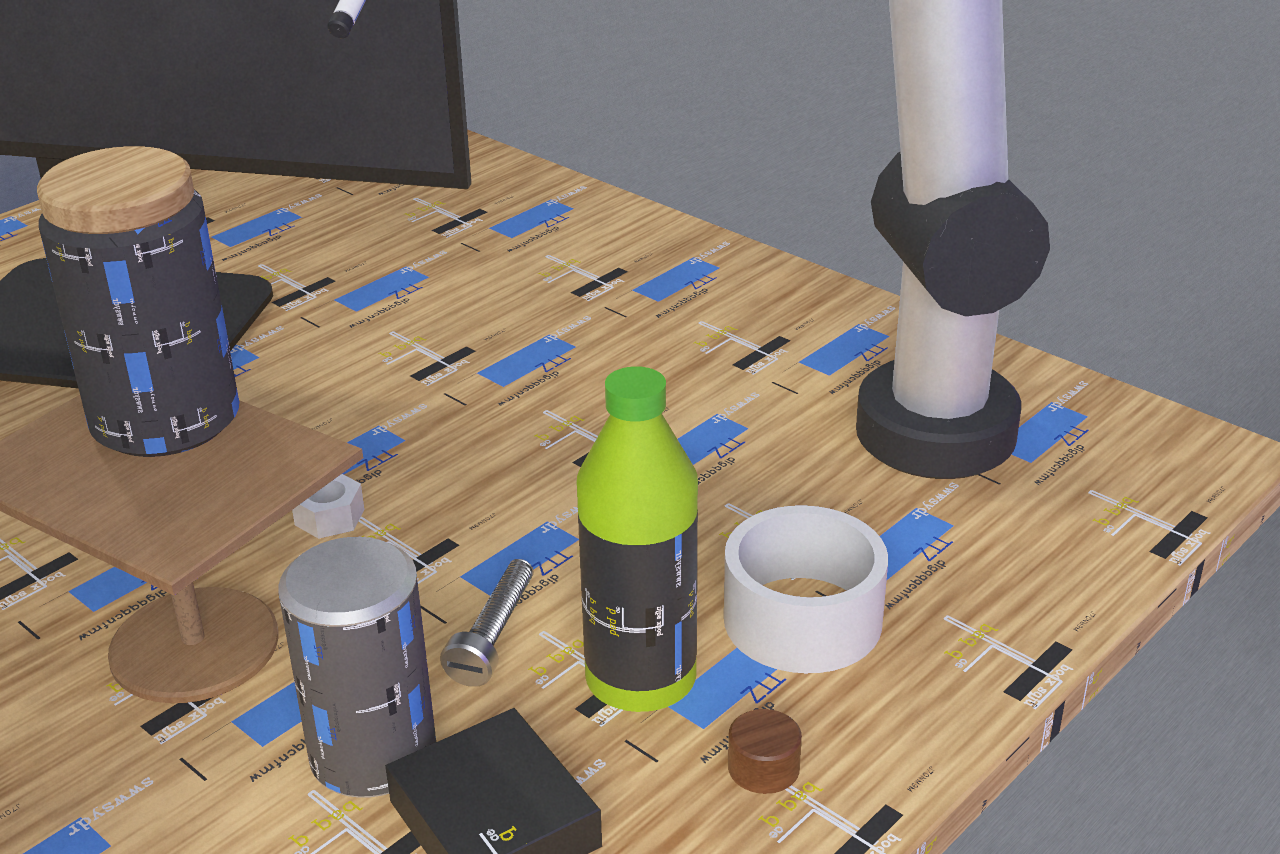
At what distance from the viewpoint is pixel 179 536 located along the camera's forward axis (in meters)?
0.779

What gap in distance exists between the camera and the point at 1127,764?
6.245 ft

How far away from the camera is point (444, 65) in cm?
103.3

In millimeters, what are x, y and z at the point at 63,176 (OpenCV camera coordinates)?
(-283, -123, 784)

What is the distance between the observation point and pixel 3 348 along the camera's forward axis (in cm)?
117.0

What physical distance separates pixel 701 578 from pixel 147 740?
32.5 cm

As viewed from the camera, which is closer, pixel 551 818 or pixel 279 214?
pixel 551 818

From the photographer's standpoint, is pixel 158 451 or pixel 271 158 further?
pixel 271 158

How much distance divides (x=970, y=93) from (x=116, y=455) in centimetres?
51.0

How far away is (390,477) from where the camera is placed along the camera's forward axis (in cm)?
104.4

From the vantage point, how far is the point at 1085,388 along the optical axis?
112.2 cm

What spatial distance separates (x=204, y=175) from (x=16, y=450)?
2.122 feet

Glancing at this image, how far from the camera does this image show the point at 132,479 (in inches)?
32.28

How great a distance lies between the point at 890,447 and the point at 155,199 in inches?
19.37

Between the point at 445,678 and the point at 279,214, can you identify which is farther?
the point at 279,214

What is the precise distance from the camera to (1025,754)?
85.0 cm

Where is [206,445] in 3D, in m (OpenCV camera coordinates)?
(-0.230, 0.010, 0.845)
